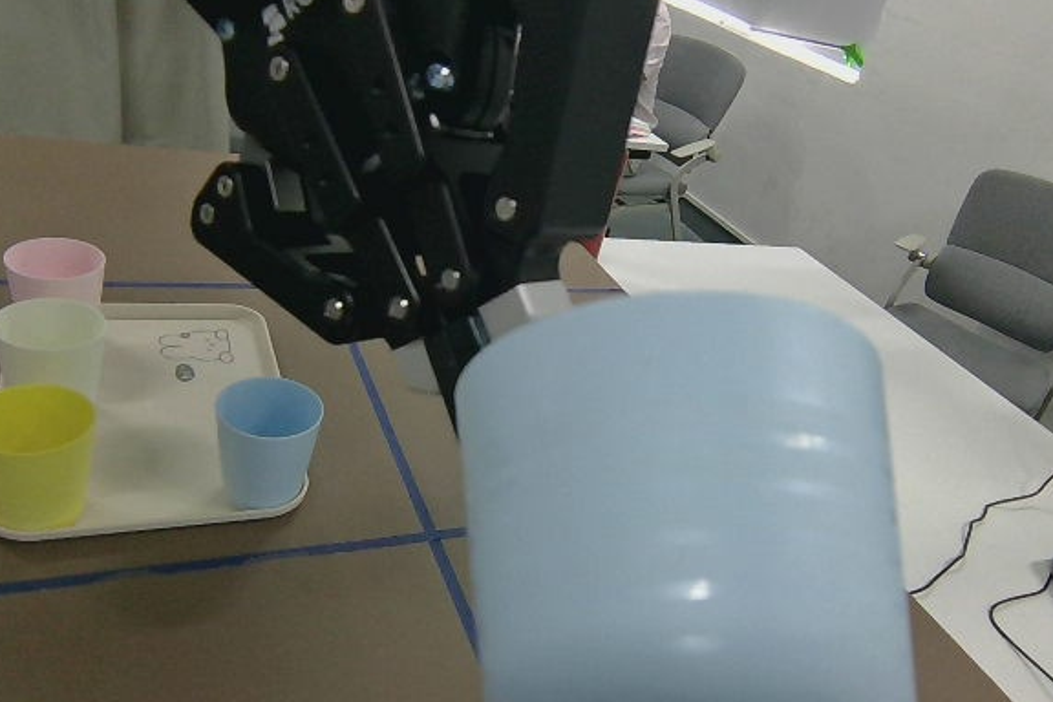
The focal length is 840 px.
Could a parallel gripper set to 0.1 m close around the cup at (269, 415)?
yes

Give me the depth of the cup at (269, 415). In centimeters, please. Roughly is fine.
Maybe 66 cm.

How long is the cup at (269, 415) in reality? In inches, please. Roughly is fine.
4 in.

